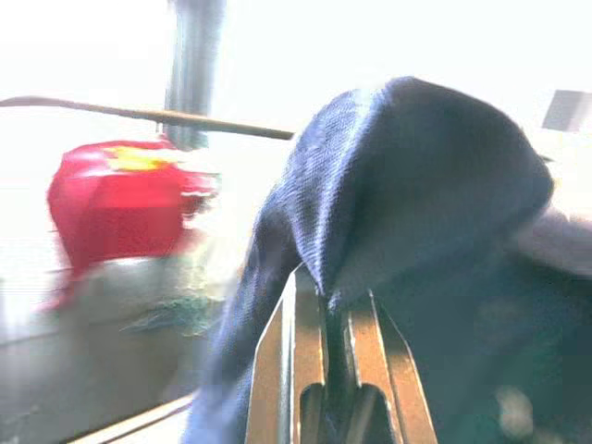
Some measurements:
What's the distance to pixel (319,299) from the camera position?
I'd say 77 mm.
pixel (416,92) or pixel (261,401) nearer to camera
Should be pixel (261,401).
Distance from pixel (301,223) to the dark navy fabric garment at (416,232)?
Around 26 mm, point to point.
Tell me the distance from the viewpoint to the dark navy fabric garment at (416,232).
It's roughly 82 mm from the lens.
Let me know the depth of pixel (301,223).
About 86 mm.
